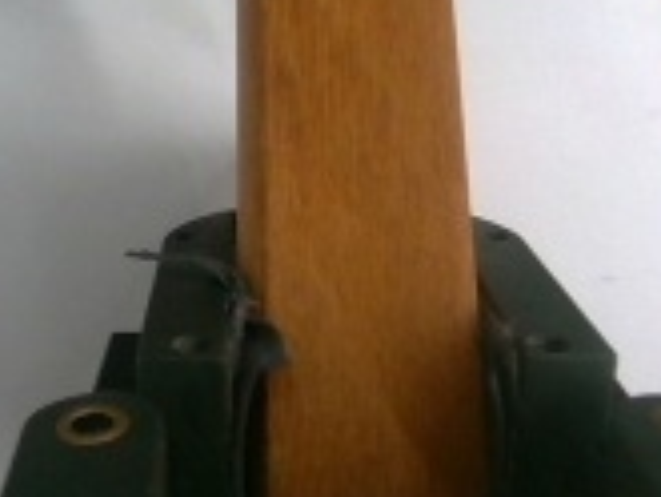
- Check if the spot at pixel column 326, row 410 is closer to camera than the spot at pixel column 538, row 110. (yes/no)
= yes
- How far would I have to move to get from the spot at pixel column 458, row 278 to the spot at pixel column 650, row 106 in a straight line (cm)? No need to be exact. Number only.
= 35
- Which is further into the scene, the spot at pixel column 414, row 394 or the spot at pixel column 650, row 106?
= spot at pixel column 650, row 106
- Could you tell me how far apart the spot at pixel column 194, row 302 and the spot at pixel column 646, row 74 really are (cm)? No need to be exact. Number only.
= 37
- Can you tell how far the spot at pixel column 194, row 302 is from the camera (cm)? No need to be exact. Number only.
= 9
